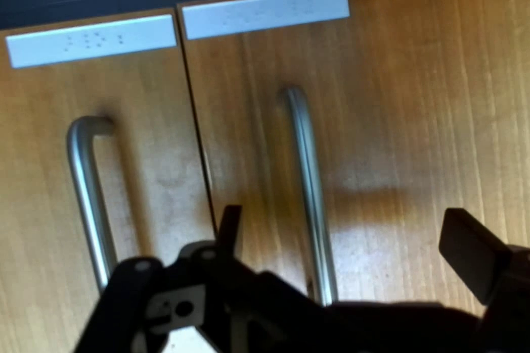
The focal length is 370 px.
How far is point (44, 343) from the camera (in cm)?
18.5
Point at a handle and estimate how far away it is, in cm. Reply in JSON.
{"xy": [89, 127], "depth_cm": 15.7}
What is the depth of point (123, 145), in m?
0.180
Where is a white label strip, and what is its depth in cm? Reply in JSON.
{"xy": [103, 39], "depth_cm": 17.7}
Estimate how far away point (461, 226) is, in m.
0.144
